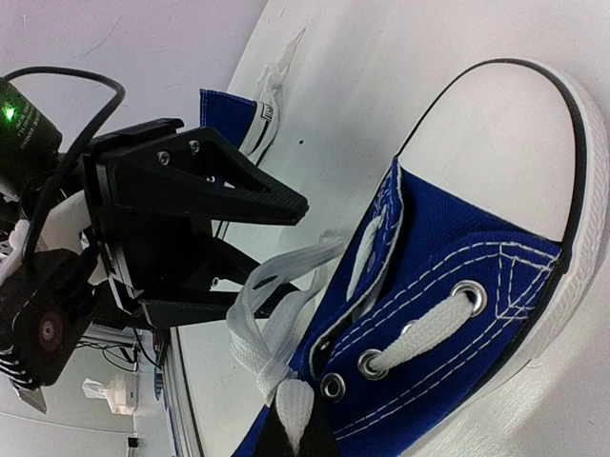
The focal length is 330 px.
Query: How far from the camera would you say the spot at [26, 367] is?
Result: Looks like 7.7 cm.
Query: In this picture, how far from the camera is the spot at [424, 14]?
Result: It's roughly 16.6 cm from the lens.
Query: Is the spot at [356, 239] more than 30 cm from where the picture was taken?
Result: No.
Query: Which sits closer to the camera, the spot at [153, 97] or the spot at [264, 48], in this frame?
Result: Pretty sure it's the spot at [264, 48].
Query: what is distance of the spot at [356, 114] to the camera
Result: About 20.7 cm.
Query: Distance of the spot at [194, 38] from the lens?
Result: Somewhere near 53.6 cm.
Query: Estimate the distance that separates the spot at [356, 239] and the spot at [264, 48].
Result: approx 42.4 cm
